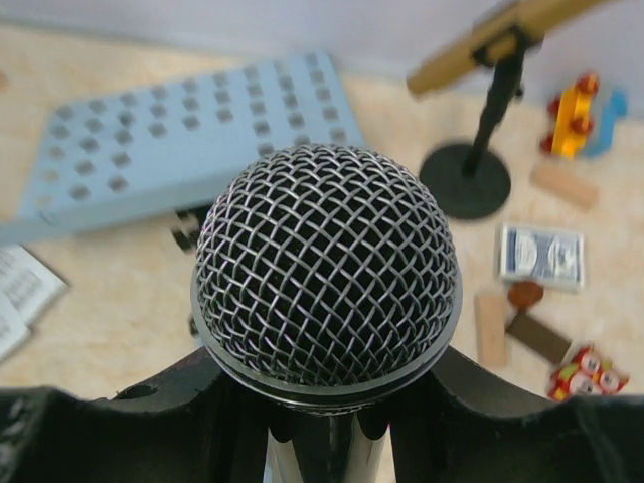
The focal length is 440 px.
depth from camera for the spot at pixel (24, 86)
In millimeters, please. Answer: Approx. 654 mm.
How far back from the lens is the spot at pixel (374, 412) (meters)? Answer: Approx. 0.104 m.
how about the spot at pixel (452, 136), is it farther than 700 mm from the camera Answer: No.
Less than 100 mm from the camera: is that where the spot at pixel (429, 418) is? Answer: Yes.
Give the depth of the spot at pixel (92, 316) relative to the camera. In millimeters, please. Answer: Approx. 501 mm.
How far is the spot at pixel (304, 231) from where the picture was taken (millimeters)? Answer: Approx. 77 mm.
